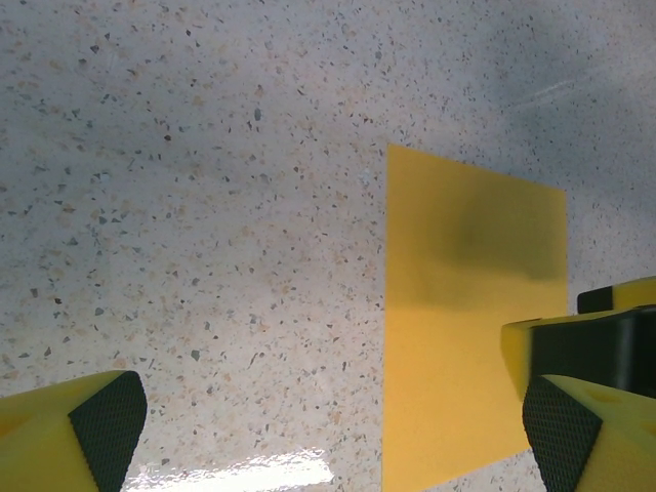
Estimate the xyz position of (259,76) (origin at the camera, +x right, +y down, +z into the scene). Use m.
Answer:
(-0.031, -0.076, 0.179)

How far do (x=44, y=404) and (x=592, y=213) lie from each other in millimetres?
399

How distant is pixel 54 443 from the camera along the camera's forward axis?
6.5 centimetres

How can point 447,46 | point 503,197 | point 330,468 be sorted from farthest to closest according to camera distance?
point 503,197
point 447,46
point 330,468

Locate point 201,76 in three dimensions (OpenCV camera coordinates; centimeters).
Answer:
(-5.2, -7.0, 16.4)

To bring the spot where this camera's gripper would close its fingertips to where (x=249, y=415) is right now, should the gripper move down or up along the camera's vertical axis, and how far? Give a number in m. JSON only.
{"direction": "down", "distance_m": 0.038}

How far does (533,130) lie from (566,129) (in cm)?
5.1

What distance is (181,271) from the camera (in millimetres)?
156

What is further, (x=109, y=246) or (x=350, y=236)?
(x=350, y=236)

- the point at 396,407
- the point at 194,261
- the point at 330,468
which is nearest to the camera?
the point at 194,261

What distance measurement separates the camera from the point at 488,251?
262mm

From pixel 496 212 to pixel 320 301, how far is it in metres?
0.15

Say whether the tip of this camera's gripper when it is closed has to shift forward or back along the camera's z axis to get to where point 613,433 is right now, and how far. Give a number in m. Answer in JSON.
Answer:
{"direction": "back", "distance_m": 0.029}

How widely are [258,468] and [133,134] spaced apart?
0.477 feet

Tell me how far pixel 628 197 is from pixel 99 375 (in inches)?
18.38

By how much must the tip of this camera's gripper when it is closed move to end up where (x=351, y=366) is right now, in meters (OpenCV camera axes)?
(0.010, 0.026, 0.105)

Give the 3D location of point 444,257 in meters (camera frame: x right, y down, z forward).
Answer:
(0.070, 0.007, 0.239)

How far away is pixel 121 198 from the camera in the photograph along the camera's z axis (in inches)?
5.74

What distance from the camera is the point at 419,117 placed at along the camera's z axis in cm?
23.3

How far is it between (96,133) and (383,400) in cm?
17.8

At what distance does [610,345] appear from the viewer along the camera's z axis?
0.14 m

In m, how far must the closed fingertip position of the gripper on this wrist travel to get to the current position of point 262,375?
0.09

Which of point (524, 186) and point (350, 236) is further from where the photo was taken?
point (524, 186)

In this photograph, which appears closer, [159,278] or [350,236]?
[159,278]

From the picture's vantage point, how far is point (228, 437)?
0.16 meters

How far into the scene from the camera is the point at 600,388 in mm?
80

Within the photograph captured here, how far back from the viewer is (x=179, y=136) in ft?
0.52
